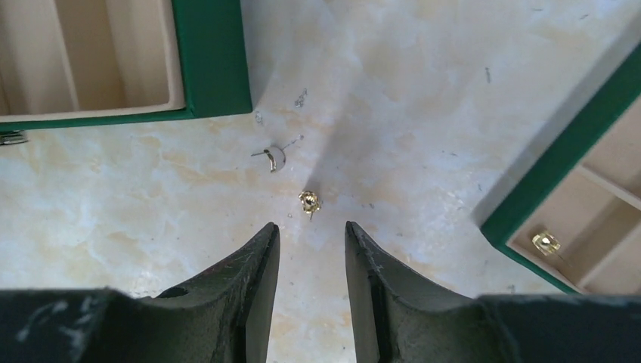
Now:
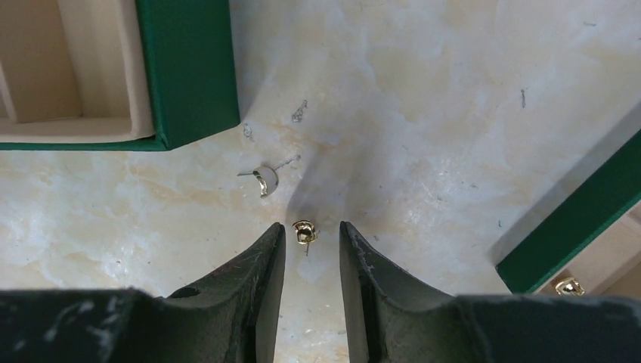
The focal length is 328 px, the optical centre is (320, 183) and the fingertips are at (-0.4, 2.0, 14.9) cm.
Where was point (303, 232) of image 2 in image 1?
[308, 202]
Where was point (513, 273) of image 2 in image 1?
[493, 229]
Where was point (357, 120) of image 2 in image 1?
[349, 103]
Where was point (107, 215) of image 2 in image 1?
[144, 197]
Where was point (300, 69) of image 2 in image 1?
[300, 63]
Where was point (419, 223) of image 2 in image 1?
[408, 190]
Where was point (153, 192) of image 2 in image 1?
[182, 175]
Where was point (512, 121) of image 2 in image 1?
[481, 95]
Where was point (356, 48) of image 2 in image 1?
[345, 42]
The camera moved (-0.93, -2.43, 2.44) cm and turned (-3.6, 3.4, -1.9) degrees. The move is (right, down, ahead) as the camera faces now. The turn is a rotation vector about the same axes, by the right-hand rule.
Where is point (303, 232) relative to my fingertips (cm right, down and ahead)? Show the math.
Same point in image 1: (308, 202)
Lens distortion: small
With the camera's turn undone = (308, 202) rotated by (3.6, -3.4, 1.9) degrees = (288, 181)
Parallax in y = 181 − 232 = -51 px
Pixels from centre = 181 − 183 = -2 px
Depth = (focal length × move down − pixels from centre × move ahead) / parallax = (328 × (-2.43) − (-2) × 2.44) / (-51) = (-797.04 − (-4.88)) / (-51) = -792.16 / (-51) = 15.5 cm
Right of the camera = (x − centre x) × depth / focal length = (303 − 320) × 15.5 / 328 = -0.8 cm
Down from the camera = (y − centre y) × depth / focal length = (232 − 183) × 15.5 / 328 = 2.3 cm
Offset = (right, down, depth) − fingertips = (-0.8, 2.3, 15.5) − (-0.4, 2.0, 14.9) = (-0.4, 0.3, 0.6) cm
Between the fingers? yes
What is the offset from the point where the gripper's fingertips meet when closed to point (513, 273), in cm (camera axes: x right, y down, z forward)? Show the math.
Same point in image 1: (493, 229)
Lens distortion: small
With the camera's turn undone = (493, 229) rotated by (3.6, -3.4, 1.9) degrees = (467, 212)
Parallax in y = 212 − 273 = -61 px
Pixels from centre = 212 − 183 = 29 px
Depth = (focal length × move down − pixels from centre × move ahead) / parallax = (328 × (-2.43) − 29 × 2.44) / (-61) = (-797.04 − 70.76) / (-61) = -867.8 / (-61) = 14.2 cm
Right of the camera = (x − centre x) × depth / focal length = (513 − 320) × 14.2 / 328 = 8.4 cm
Down from the camera = (y − centre y) × depth / focal length = (273 − 183) × 14.2 / 328 = 3.9 cm
Offset = (right, down, depth) − fingertips = (8.4, 3.9, 14.2) − (-0.4, 2.0, 14.9) = (8.8, 1.9, -0.7) cm
Between the fingers? no
